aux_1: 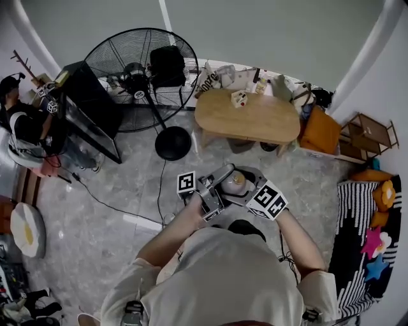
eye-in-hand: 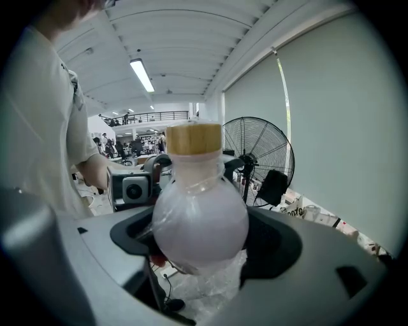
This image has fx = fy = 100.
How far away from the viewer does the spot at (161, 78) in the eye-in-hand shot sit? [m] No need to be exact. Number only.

1.8

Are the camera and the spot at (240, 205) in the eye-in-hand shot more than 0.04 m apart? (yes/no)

yes

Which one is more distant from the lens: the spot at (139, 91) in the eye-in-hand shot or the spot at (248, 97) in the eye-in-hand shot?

spot at (139, 91) in the eye-in-hand shot

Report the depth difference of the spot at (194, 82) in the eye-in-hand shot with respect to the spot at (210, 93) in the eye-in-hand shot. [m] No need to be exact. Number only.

-0.5

